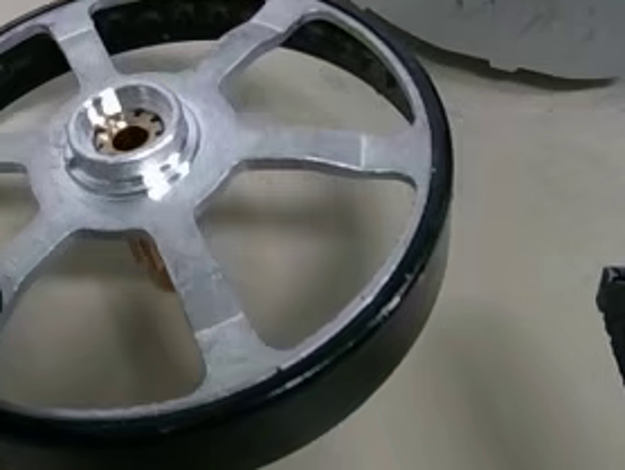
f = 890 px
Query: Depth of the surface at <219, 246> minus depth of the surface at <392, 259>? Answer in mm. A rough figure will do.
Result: 34 millimetres more distance.
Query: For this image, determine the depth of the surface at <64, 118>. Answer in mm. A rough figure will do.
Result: Roughly 122 millimetres.
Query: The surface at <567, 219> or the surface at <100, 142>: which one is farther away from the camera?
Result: The surface at <567, 219>, by depth.
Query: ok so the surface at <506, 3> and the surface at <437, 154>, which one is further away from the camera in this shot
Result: The farther one is the surface at <506, 3>.
